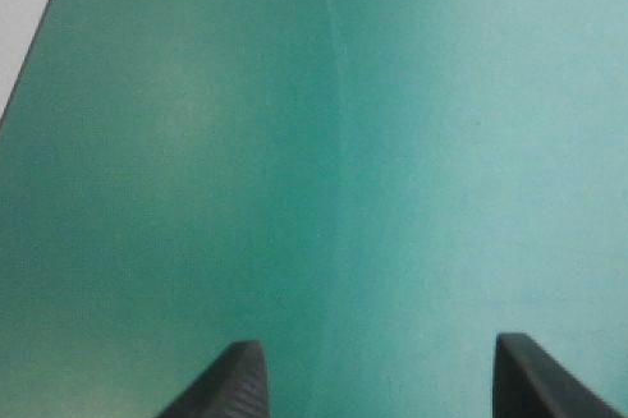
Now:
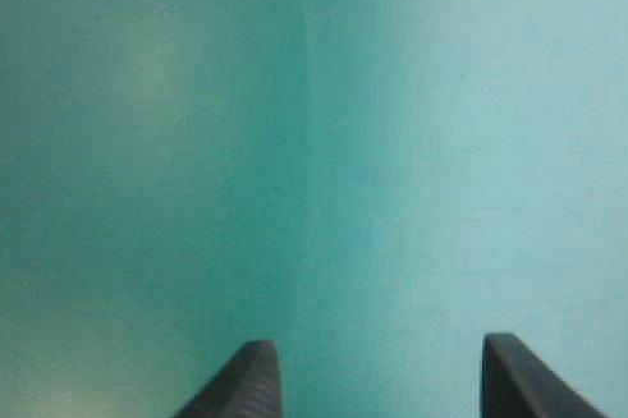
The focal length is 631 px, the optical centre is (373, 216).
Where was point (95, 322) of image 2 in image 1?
[152, 342]
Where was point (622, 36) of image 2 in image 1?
[621, 91]
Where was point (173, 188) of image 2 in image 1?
[220, 225]
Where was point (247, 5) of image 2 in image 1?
[286, 63]
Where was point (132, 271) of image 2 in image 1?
[184, 298]
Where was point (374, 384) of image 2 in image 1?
[395, 401]
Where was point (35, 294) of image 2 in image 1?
[100, 317]
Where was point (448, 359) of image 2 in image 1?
[461, 381]
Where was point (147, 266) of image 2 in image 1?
[197, 293]
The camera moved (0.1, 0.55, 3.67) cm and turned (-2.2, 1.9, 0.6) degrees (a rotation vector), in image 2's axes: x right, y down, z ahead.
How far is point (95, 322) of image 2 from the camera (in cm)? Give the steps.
Same point in image 1: (152, 342)
Lens distortion: small
Corrected for the turn = (152, 342) rotated by (2.2, -1.9, -0.6) degrees = (131, 321)
Parallax in x = 131 - 95 = 36 px
Pixels from centre = 131 - 373 = -242 px
Depth = (focal length * move right - pixels from centre * move ahead) / parallax = (631 * 0.1 - (-242) * 3.67) / 36 = (63.1 - (-888.14)) / 36 = 951.24 / 36 = 26.4 cm
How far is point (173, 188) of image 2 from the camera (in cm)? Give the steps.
Same point in image 1: (220, 225)
Lens distortion: small
Corrected for the turn = (220, 225) rotated by (2.2, -1.9, -0.6) degrees = (198, 202)
Parallax in x = 198 - 173 = 25 px
Pixels from centre = 198 - 373 = -175 px
Depth = (focal length * move right - pixels from centre * move ahead) / parallax = (631 * 0.1 - (-175) * 3.67) / 25 = (63.1 - (-642.25)) / 25 = 705.35 / 25 = 28.2 cm
